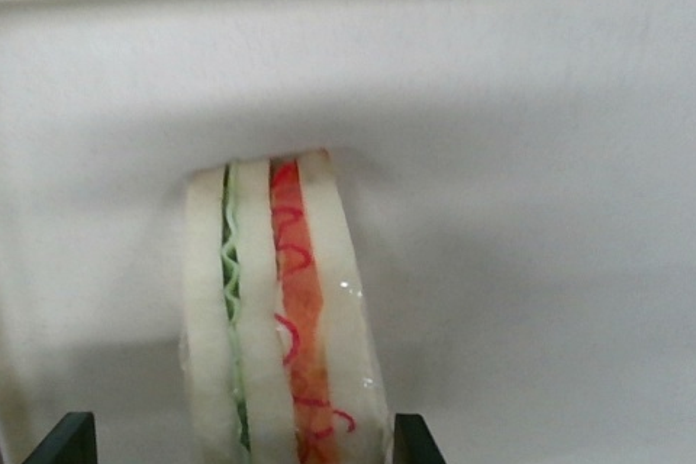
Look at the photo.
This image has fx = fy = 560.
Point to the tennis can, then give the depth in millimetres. This photo doesn't show any tennis can.
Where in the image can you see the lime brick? I'd need a view that shows the lime brick, and this one doesn't.
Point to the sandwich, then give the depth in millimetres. (280, 369), 145 mm
